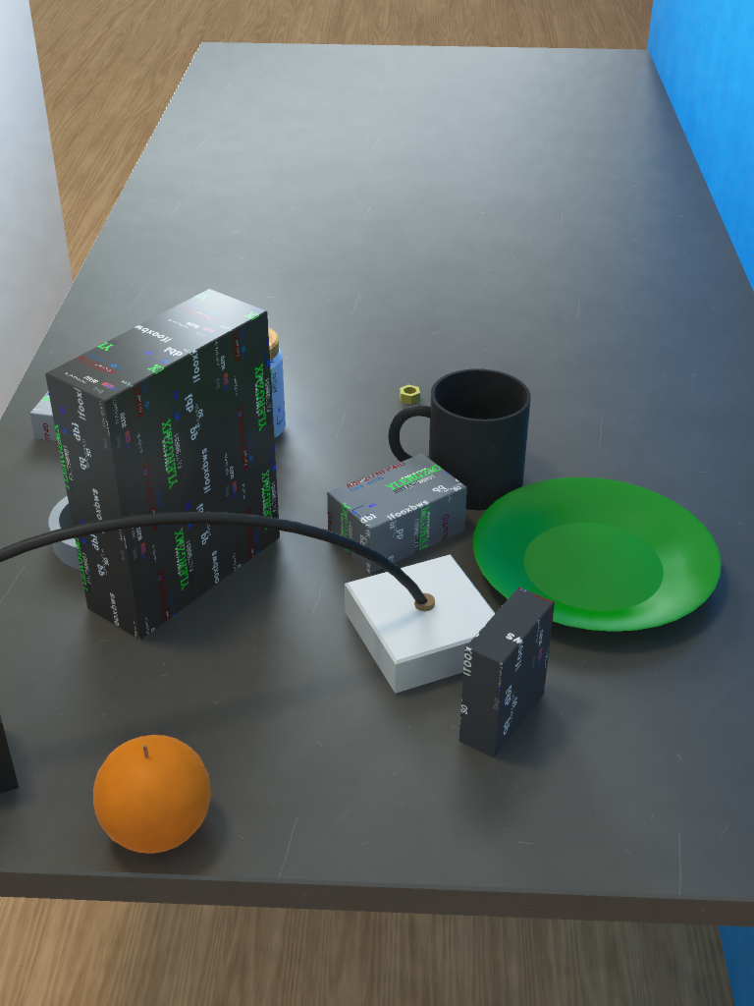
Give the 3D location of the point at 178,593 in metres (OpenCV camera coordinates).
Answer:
(-0.157, 0.072, 0.978)

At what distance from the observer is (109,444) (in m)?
0.853

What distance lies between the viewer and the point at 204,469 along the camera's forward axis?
94.6cm

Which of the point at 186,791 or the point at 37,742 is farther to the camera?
the point at 37,742

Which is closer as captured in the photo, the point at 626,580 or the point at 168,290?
the point at 626,580

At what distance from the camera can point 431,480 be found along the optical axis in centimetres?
105.2

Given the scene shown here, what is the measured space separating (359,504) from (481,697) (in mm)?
242

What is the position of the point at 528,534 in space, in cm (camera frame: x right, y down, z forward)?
(13.0, 2.7, 106.1)

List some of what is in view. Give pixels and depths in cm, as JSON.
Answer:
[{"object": "mug", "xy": [473, 441], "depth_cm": 105.6}]

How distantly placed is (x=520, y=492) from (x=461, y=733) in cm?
28.1

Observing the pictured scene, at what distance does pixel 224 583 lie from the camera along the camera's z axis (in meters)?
1.018

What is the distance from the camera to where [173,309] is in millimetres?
936

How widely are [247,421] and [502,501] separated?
0.797 ft

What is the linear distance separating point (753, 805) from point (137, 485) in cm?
48.1

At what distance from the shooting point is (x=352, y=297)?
1.427 meters

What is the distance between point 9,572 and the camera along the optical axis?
102.8 centimetres

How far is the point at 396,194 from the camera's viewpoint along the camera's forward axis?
1670 millimetres
